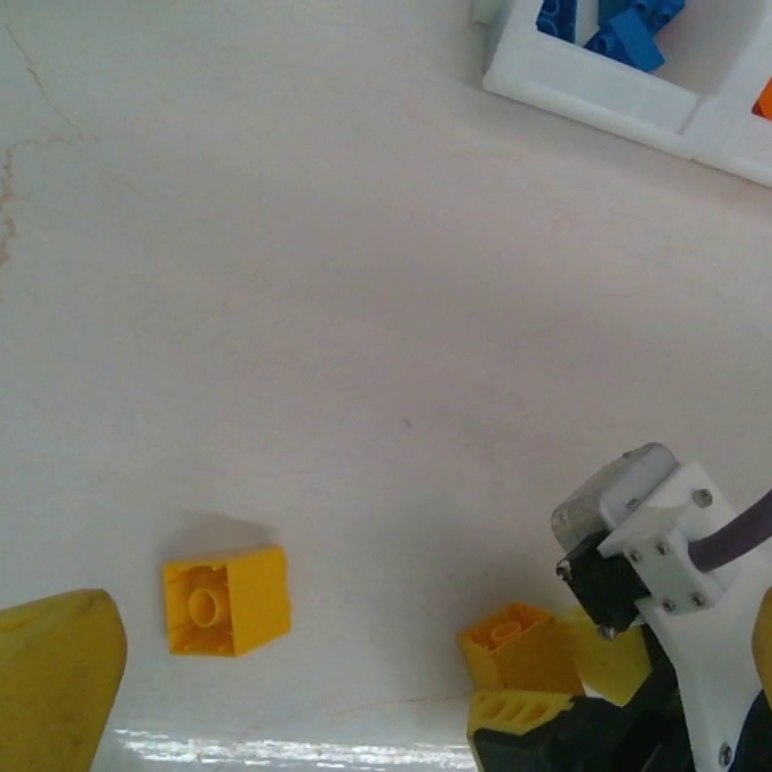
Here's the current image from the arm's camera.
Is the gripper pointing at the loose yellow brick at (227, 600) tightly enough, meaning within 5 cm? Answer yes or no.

No.

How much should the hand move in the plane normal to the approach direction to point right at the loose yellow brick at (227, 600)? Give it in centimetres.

7.1 to the left and 8.8 down

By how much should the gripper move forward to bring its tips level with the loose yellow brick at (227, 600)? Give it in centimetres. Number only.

9.3

